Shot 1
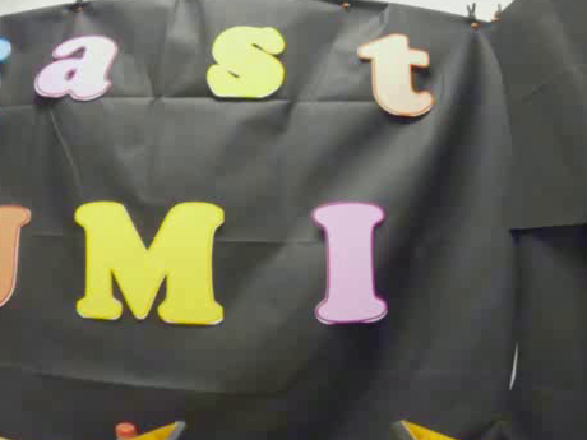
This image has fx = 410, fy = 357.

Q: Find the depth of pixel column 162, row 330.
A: 90.0 centimetres
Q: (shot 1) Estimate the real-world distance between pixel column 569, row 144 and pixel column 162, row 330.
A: 104.1 centimetres
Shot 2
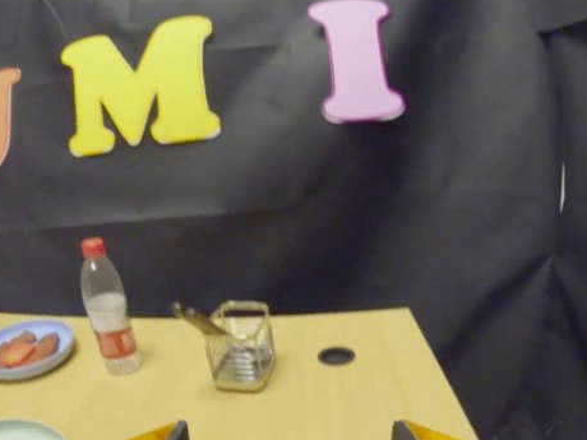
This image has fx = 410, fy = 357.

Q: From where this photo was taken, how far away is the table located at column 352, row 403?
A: 47.7 centimetres
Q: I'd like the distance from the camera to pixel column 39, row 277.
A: 88.5 centimetres
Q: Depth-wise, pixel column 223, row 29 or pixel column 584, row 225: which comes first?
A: Pixel column 584, row 225
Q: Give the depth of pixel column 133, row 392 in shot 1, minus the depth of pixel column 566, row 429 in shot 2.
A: 21.1 centimetres
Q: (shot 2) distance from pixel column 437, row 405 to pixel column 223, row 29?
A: 87.8 centimetres
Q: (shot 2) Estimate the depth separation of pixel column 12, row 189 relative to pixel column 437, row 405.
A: 40.7 centimetres
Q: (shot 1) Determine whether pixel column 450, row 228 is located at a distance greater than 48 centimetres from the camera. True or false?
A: True
